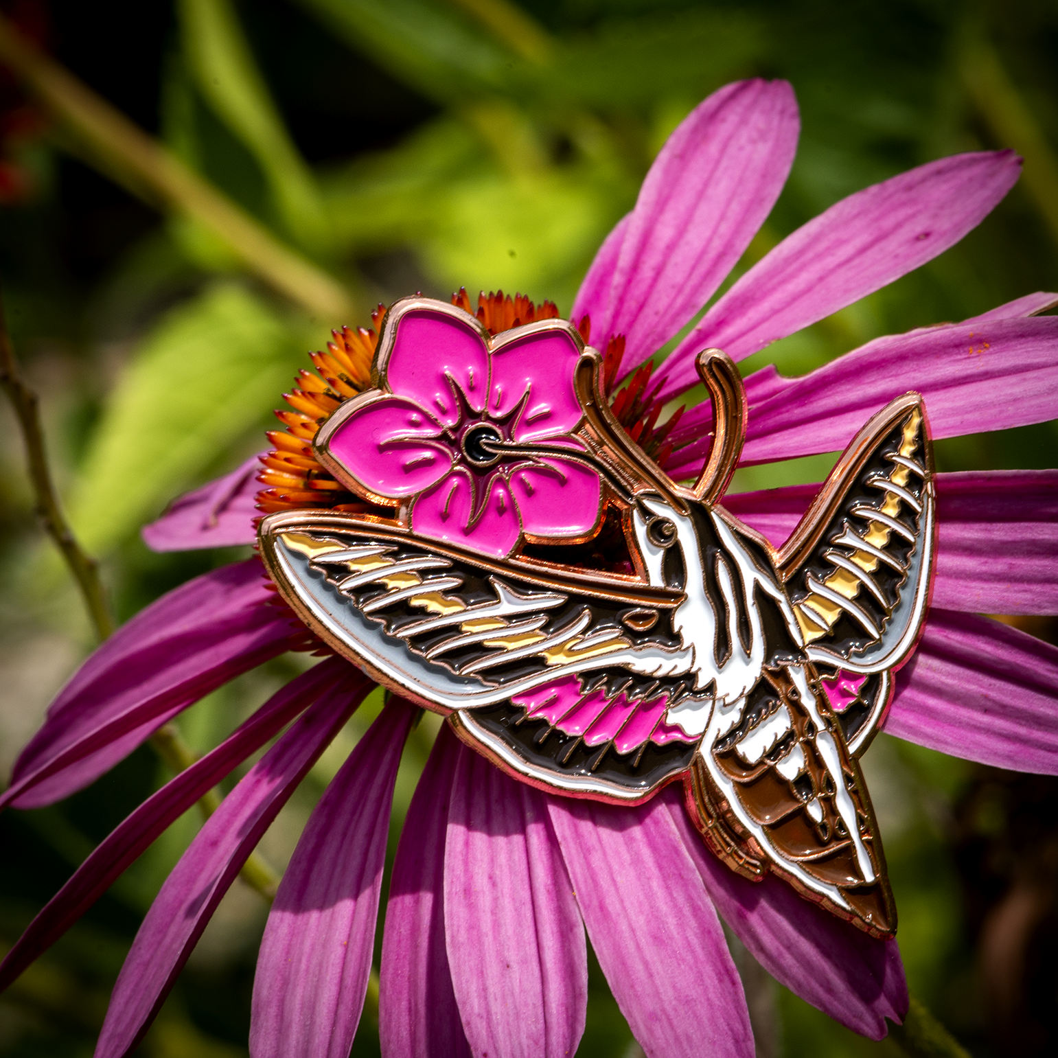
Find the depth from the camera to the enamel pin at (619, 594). Approximately 4 in.
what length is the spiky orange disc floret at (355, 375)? 1 in or so.
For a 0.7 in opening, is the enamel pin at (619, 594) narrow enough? no
